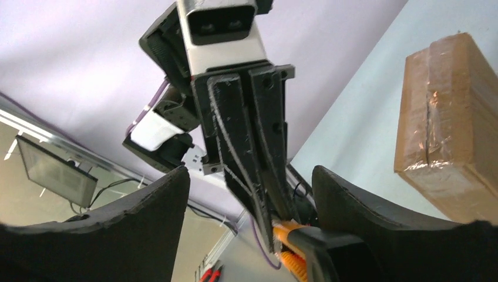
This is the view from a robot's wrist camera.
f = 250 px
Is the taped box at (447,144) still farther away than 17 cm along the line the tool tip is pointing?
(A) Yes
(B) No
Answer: B
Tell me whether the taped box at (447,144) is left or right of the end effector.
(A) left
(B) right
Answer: B
